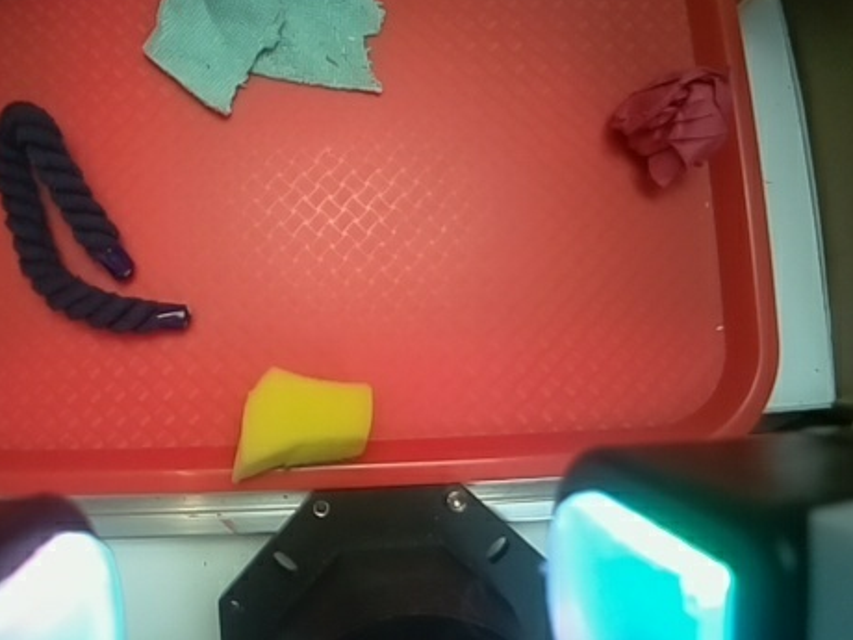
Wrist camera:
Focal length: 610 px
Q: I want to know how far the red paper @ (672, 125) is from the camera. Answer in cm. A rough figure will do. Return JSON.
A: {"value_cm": 26}
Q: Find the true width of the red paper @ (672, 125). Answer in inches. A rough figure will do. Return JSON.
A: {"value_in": 2}
